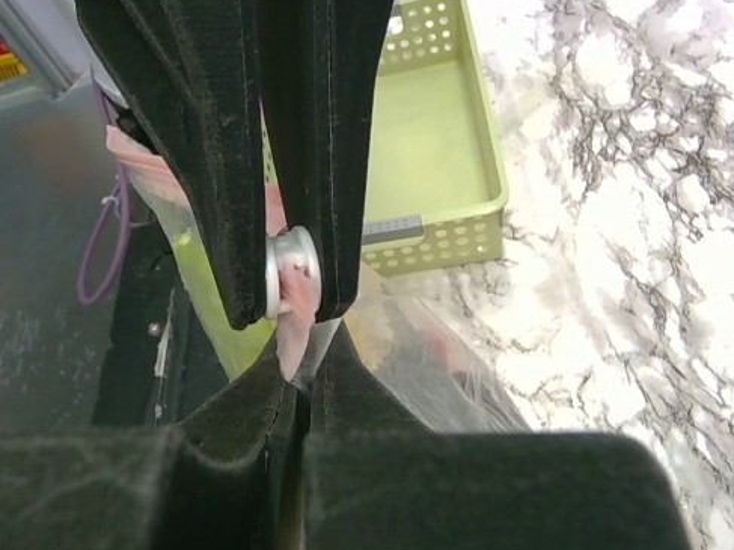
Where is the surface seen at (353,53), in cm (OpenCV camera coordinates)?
(-0.2, -3.3, 8.8)

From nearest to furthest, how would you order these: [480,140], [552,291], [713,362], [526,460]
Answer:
[526,460]
[713,362]
[552,291]
[480,140]

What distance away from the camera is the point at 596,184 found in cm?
51.3

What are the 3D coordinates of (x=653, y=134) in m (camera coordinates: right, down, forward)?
(0.254, -0.125, 0.529)

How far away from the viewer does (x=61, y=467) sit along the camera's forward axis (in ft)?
0.107

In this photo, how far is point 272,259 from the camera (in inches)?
3.89

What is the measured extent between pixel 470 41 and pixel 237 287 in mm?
502

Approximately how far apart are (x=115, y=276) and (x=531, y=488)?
2.018 feet

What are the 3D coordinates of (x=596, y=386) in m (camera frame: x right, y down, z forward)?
(0.159, 0.077, 0.420)

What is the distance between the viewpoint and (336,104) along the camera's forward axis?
89 mm

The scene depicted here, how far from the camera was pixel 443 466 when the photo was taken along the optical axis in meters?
0.033

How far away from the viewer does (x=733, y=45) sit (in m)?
0.564

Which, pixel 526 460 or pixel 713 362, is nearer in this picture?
pixel 526 460

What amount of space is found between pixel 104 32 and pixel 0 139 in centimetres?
82.7

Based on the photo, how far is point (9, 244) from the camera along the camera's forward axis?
2.160 feet

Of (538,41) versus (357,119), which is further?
(538,41)

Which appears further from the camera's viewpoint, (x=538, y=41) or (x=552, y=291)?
(x=538, y=41)

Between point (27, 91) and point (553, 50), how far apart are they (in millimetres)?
741

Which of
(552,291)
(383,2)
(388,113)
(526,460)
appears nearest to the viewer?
(526,460)

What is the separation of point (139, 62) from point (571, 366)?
1.268ft

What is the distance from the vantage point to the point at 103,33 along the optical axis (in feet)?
0.377

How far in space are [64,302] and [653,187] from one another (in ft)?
1.842

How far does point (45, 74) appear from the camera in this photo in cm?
80.4
